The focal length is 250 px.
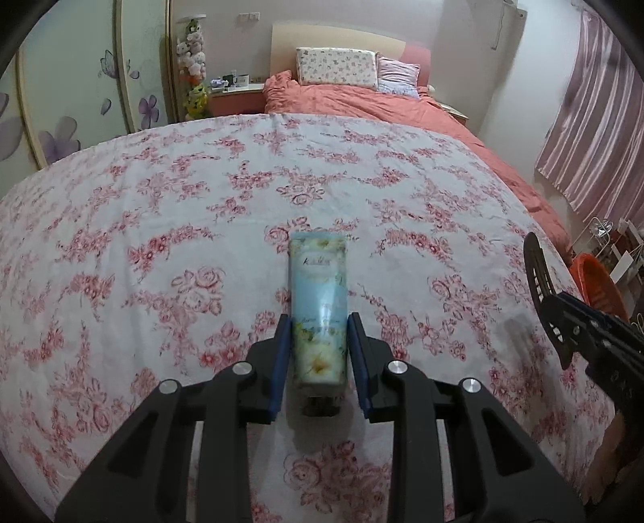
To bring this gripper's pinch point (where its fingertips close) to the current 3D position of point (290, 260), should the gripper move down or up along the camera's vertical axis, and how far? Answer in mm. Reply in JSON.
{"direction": "up", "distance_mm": 37}

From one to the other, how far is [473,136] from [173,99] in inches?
92.98

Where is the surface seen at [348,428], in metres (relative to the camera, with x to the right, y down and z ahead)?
(0.013, 0.079, 0.100)

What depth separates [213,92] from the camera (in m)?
1.412

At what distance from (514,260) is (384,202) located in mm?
147

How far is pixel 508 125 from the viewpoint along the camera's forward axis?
6.251 feet

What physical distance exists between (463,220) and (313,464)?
0.237m

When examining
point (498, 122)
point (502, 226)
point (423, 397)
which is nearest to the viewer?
point (423, 397)

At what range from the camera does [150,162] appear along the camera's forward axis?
9.00 inches

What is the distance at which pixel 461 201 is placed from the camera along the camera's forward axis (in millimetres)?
238

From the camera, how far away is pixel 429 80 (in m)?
1.822

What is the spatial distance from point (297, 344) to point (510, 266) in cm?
20.7

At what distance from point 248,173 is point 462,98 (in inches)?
117.50

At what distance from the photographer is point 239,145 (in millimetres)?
258

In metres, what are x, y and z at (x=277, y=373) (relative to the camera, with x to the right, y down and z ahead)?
(-0.015, 0.038, 0.079)

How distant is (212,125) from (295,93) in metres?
1.259

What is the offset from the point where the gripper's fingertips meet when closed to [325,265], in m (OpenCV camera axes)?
(0.002, -0.034, 0.009)

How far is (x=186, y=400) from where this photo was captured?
0.205ft

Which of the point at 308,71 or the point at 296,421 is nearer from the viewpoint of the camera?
the point at 296,421

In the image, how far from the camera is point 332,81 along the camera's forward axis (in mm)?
1518

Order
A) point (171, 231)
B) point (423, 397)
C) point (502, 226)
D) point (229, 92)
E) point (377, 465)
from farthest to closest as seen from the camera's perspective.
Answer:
point (229, 92) → point (502, 226) → point (171, 231) → point (377, 465) → point (423, 397)

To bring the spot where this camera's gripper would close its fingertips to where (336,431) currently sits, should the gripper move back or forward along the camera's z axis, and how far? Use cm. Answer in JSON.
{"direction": "back", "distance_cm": 3.2}

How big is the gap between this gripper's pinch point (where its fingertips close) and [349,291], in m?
0.032

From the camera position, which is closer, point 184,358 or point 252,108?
point 184,358

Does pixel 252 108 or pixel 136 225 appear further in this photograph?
pixel 252 108

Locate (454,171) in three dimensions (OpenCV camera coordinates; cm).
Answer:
(18.0, -12.5, 28.6)

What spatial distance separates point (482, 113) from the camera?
2137mm
